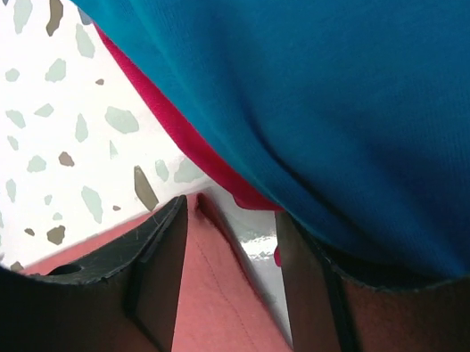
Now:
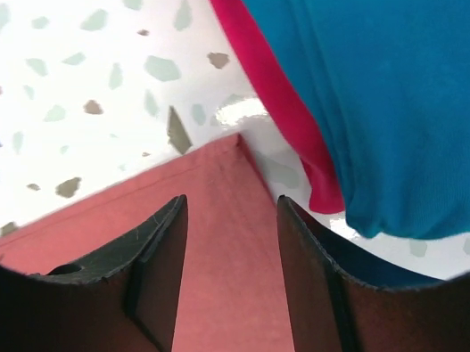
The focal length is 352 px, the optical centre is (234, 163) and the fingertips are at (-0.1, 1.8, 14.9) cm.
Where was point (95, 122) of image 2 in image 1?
[70, 173]
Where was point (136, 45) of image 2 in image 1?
[95, 95]
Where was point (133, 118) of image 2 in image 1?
[102, 171]
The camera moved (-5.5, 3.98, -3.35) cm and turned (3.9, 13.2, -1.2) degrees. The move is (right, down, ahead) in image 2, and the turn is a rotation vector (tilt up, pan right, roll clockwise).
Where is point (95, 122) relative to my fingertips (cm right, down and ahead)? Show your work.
Same point in image 1: (70, 173)
Lens distortion: small
Corrected for the turn = (70, 173) rotated by (-3.9, -13.2, 1.2) degrees = (-44, 196)
Disparity in x = -44 − 95 = -139 px
Pixels from centre = -44 − 234 = -278 px
Depth = (focal length × move right − pixels from centre × move ahead) / disparity = (352 × (-5.5) − (-278) × (-3.35)) / (-139) = (-1936 − 931.3) / (-139) = -2867.3 / (-139) = 20.6 cm
Right of the camera = (x − centre x) × depth / focal length = (95 − 234) × 20.6 / 352 = -8.1 cm
Down from the camera = (y − centre y) × depth / focal length = (122 − 163) × 20.6 / 352 = -2.4 cm
Offset = (right, down, depth) − fingertips = (-8.1, -2.4, 20.6) − (-0.1, 1.8, 14.9) = (-8.0, -4.2, 5.7) cm
If I closed now, would that point be between the fingertips? no
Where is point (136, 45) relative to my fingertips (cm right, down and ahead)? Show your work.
Same point in image 1: (95, 95)
Lens distortion: small
Corrected for the turn = (95, 95) rotated by (-3.9, -13.2, 1.2) degrees = (-6, 108)
Disparity in x = -6 − 136 = -142 px
Pixels from centre = -6 − 234 = -240 px
Depth = (focal length × move right − pixels from centre × move ahead) / disparity = (352 × (-5.5) − (-240) × (-3.35)) / (-142) = (-1936 − 804) / (-142) = -2740 / (-142) = 19.3 cm
Right of the camera = (x − centre x) × depth / focal length = (136 − 234) × 19.3 / 352 = -5.4 cm
Down from the camera = (y − centre y) × depth / focal length = (45 − 163) × 19.3 / 352 = -6.5 cm
Offset = (right, down, depth) − fingertips = (-5.4, -6.5, 19.3) − (-0.1, 1.8, 14.9) = (-5.3, -8.3, 4.4) cm
If I closed now, would that point be between the fingertips? no
